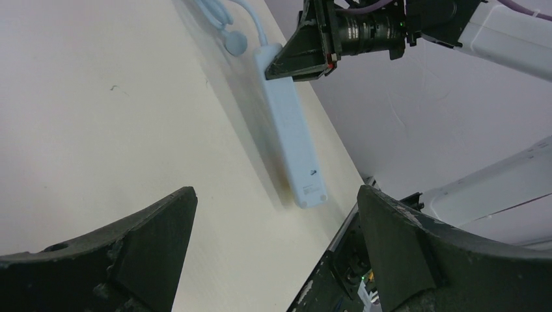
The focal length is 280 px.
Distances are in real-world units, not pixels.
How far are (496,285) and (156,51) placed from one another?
15.24 inches

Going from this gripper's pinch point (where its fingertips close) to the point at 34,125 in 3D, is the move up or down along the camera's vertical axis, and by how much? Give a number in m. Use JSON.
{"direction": "up", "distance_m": 0.043}

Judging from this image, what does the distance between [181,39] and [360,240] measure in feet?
1.431

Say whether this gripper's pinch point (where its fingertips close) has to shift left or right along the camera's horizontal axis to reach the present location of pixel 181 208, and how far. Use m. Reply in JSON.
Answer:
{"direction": "left", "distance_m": 0.043}

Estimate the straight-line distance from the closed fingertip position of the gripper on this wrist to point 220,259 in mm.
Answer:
179

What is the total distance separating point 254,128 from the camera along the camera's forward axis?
17.36 inches

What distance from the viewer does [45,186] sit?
0.670 ft

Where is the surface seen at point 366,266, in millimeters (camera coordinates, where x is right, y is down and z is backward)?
(149, 191, -487)

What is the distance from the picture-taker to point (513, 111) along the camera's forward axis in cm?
61.0

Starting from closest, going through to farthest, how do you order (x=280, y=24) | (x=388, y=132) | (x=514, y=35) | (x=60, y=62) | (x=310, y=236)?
(x=60, y=62), (x=514, y=35), (x=310, y=236), (x=388, y=132), (x=280, y=24)

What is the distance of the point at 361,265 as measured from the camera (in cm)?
48.3

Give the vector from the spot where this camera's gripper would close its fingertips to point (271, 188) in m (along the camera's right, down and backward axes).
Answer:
(-0.012, 0.027, -0.260)

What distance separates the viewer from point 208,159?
339 millimetres

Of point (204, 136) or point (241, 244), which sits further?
point (204, 136)

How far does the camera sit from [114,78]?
0.940ft

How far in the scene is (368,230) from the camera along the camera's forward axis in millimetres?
131

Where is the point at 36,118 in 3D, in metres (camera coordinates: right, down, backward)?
(-0.191, -0.030, -0.218)

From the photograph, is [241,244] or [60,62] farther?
[241,244]

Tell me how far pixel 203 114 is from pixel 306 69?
0.482 ft

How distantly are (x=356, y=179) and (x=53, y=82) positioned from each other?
589mm

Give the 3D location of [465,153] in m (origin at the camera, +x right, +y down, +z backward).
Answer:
(0.446, -0.010, -0.671)

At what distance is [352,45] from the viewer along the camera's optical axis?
37.5cm

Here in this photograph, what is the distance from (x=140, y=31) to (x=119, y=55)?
0.058 meters

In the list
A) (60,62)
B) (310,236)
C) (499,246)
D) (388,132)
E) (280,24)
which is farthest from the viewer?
(280,24)

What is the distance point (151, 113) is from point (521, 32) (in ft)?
1.396

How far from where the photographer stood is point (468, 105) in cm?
64.4
